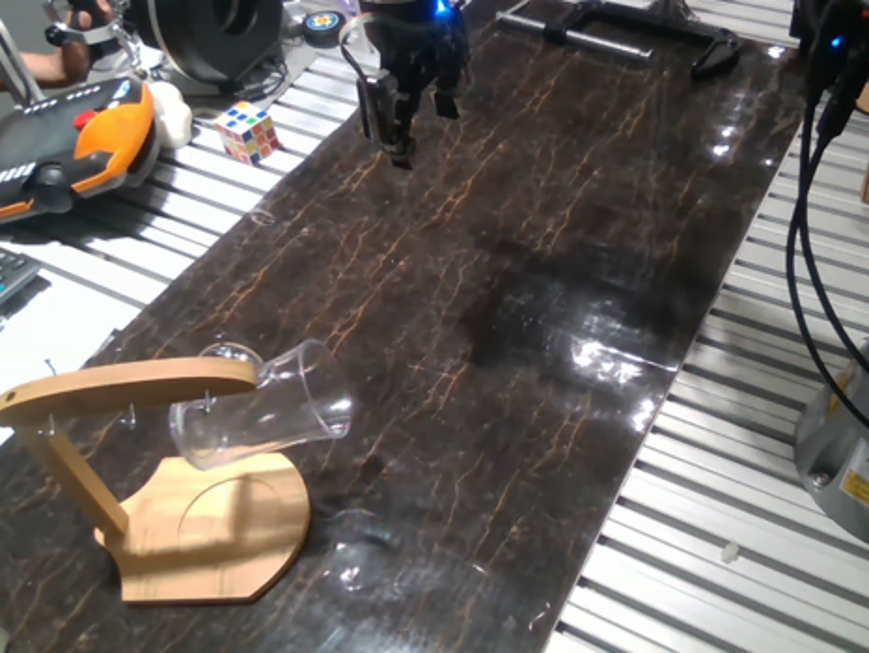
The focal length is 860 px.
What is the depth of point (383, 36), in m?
0.713
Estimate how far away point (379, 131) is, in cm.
75.1
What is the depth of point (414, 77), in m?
0.749
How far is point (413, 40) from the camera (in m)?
0.712
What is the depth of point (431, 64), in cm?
77.4
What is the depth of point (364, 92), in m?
0.724
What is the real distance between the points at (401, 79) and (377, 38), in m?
0.039
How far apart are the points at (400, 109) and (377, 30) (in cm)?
7.2
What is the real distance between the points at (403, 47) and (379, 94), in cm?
4.4
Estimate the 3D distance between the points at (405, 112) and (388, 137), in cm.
2.8
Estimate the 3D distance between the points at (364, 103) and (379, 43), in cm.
5.1
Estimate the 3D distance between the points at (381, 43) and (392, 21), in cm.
2.7
